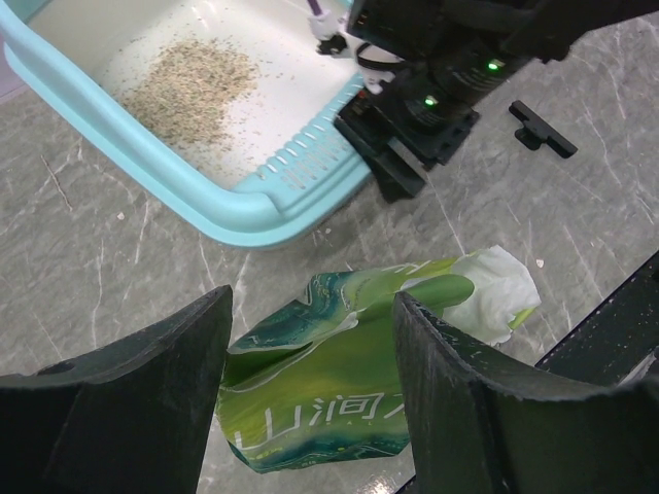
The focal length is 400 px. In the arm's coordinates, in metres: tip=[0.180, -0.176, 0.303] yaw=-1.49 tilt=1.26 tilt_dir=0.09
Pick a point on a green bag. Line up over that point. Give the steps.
Green bag: pixel (310, 390)
Spot straight below the gripper: (328, 371)
Error right in the picture ≈ -0.005 m
Error up in the picture ≈ -0.029 m
Picture right, in the arm's axes = (cos(yaw), sin(yaw)) = (cos(-1.49), sin(-1.49)) = (0.081, -0.997)
Picture up, in the arm's axes = (-sin(yaw), cos(yaw)) = (0.997, 0.081)
Move = error right × picture right + error up × picture up = -0.005 × (0.081, -0.997) + (-0.029) × (0.997, 0.081) = (-0.029, 0.003) m
Goal = tip + move = (0.180, -0.176) + (-0.029, 0.003) = (0.151, -0.173) m
Length of the move = √((-0.029)² + 0.003²) = 0.029 m
Lined up before moving (within 0.02 m)? 0.029 ≥ 0.02, so no
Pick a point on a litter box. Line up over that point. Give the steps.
Litter box: pixel (56, 61)
Spot straight below the gripper: (328, 371)
Error right in the picture ≈ -0.230 m
Error up in the picture ≈ 0.230 m
Picture right, in the arm's axes = (cos(yaw), sin(yaw)) = (cos(-1.49), sin(-1.49)) = (0.081, -0.997)
Picture up, in the arm's axes = (-sin(yaw), cos(yaw)) = (0.997, 0.081)
Move = error right × picture right + error up × picture up = -0.230 × (0.081, -0.997) + 0.230 × (0.997, 0.081) = (0.211, 0.248) m
Goal = tip + move = (0.180, -0.176) + (0.211, 0.248) = (0.391, 0.072) m
Length of the move = √(0.211² + 0.248²) = 0.326 m
Lined up before moving (within 0.02 m)? 0.326 ≥ 0.02, so no
